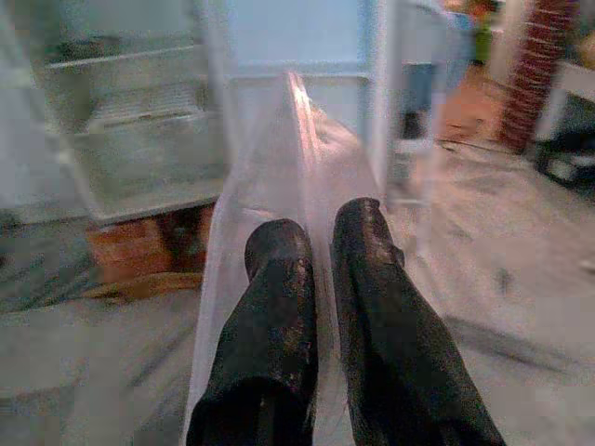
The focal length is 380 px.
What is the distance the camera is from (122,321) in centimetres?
104.9

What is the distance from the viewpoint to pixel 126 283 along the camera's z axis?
1.077 metres

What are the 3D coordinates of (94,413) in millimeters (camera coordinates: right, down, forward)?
(-472, 451, 869)

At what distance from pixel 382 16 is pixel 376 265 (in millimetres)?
694

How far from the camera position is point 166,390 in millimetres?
889

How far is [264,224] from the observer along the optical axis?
9.6 cm

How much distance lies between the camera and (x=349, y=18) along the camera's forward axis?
2.326ft

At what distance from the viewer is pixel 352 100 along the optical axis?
0.812 metres

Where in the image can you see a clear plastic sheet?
(297, 158)

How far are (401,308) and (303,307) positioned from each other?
17mm

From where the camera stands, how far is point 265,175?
0.140 m

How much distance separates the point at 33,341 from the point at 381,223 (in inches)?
48.92

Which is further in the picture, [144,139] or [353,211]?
[144,139]

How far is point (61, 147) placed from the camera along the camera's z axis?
2.989 feet

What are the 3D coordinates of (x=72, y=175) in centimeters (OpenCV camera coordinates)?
(-56.4, -11.1, 94.0)

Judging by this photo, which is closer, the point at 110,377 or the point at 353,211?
the point at 353,211

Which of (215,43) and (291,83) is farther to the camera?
(215,43)

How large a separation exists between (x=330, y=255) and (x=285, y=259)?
0.60 inches
